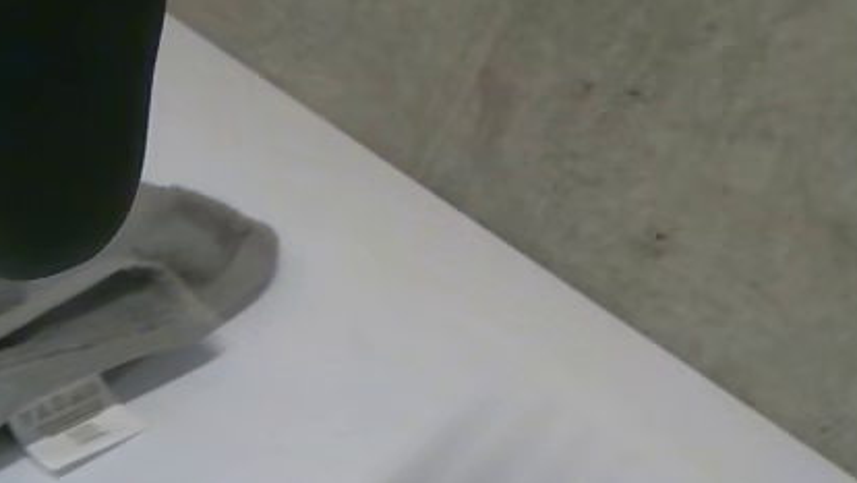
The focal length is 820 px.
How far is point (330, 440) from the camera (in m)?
0.389
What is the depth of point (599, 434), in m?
0.510
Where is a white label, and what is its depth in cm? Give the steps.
Position in the image: (75, 419)
Endpoints: (26, 449), (117, 400)
Size in pixels = √((117 − 26)² + (449 − 400)²) = 103 px
Real size ≈ 4.0 cm
Distance from the camera = focal length × real size / size in pixels = 820 × 4.0 / 103 = 31.8 cm
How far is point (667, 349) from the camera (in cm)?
66.9
